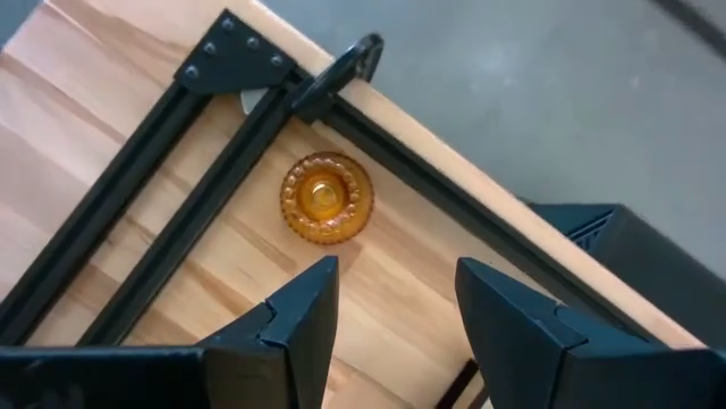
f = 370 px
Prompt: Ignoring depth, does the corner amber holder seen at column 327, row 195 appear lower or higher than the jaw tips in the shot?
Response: higher

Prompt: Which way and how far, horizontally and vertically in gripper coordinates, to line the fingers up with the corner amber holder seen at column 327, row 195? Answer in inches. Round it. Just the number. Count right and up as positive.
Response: (-2, -1)

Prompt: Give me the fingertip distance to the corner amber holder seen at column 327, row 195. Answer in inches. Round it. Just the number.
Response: 7

